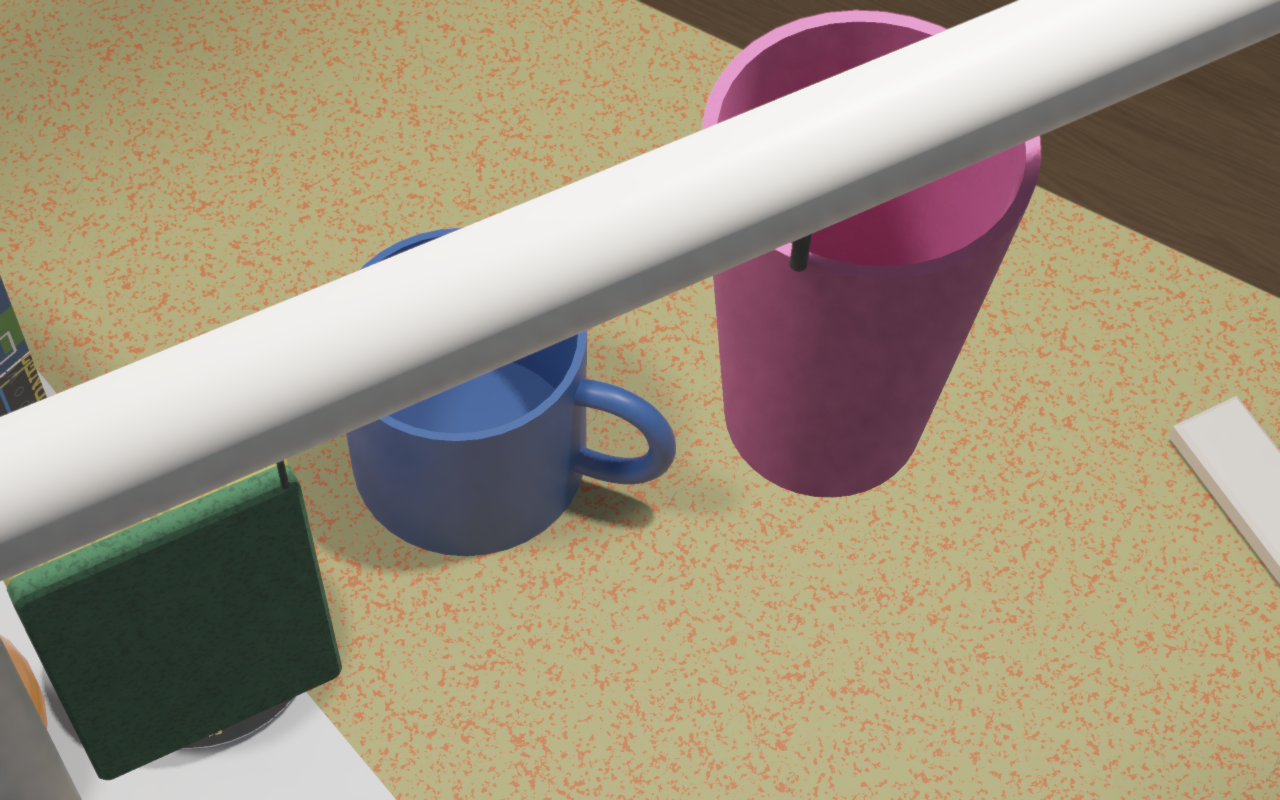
Q: What's the z-distance of the surface at (1052, 74) from the camera?
A: 16.4 inches
B: 8.8 inches
A: A
Q: What's the z-distance of the sponge located at (182, 621) from the camera?
A: 17.2 inches
B: 8.7 inches
A: A
Q: What's the z-distance of the surface at (444, 223) from the camera?
A: 36.1 inches
B: 73.9 inches
A: A
Q: What's the z-distance of the surface at (126, 212) from the camera?
A: 17.6 inches
B: 36.1 inches
C: 51.7 inches
D: 25.2 inches
A: B
Q: What's the z-distance of the surface at (181, 647) from the camera?
A: 28.5 inches
B: 17.5 inches
A: B
Q: What's the z-distance of the surface at (917, 390) from the camera?
A: 19.6 inches
B: 49.9 inches
C: 31.2 inches
A: A
